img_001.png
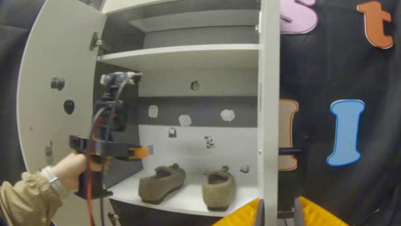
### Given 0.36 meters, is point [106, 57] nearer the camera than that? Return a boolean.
false

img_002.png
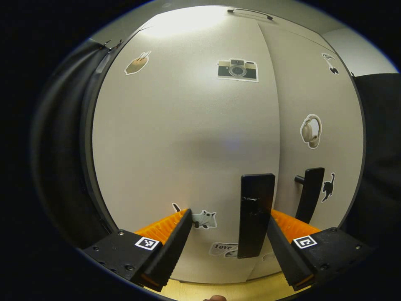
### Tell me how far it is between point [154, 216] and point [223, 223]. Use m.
about 0.103 meters

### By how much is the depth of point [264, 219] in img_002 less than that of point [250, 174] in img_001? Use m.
0.613 meters

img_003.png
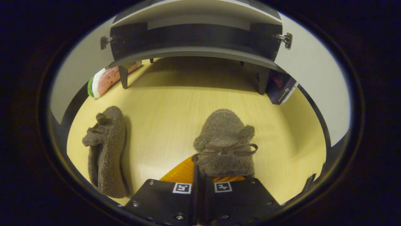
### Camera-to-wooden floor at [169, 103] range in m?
about 0.242 meters

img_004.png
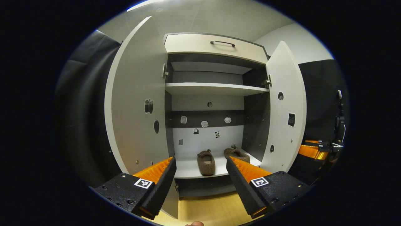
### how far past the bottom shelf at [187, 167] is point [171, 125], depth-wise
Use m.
about 0.138 meters

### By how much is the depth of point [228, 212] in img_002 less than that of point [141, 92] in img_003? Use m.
0.096 meters

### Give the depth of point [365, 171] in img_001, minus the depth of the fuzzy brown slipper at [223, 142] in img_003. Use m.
0.502 meters

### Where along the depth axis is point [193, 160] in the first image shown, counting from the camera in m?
about 0.778 meters

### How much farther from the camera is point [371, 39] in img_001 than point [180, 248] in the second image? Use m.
0.484 meters

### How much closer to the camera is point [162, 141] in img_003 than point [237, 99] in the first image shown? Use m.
0.541 meters

